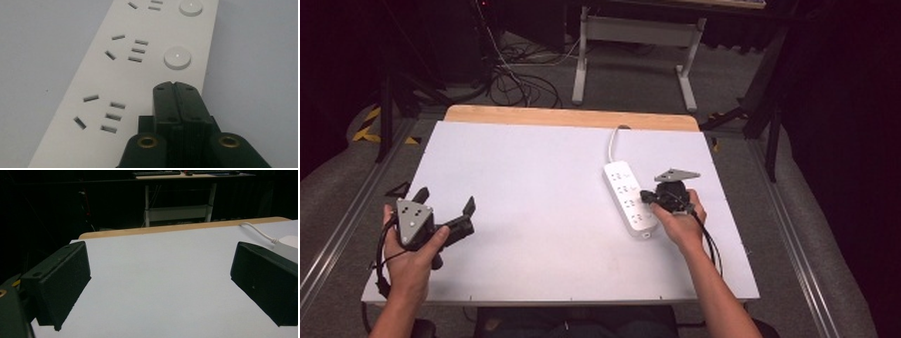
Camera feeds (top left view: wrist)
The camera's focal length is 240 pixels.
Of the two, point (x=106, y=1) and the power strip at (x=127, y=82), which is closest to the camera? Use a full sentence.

The nearer to the camera, of point (x=106, y=1) and the power strip at (x=127, y=82), is the power strip at (x=127, y=82).

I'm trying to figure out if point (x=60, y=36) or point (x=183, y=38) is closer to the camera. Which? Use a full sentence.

Of point (x=60, y=36) and point (x=183, y=38), the one in front from the camera's view is point (x=183, y=38).

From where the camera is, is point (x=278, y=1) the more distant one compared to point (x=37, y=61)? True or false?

true

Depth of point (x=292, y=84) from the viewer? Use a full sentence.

Point (x=292, y=84) lies at roughly 6 inches from the camera.

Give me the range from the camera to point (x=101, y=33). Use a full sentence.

The camera depth at point (x=101, y=33) is 6 inches.

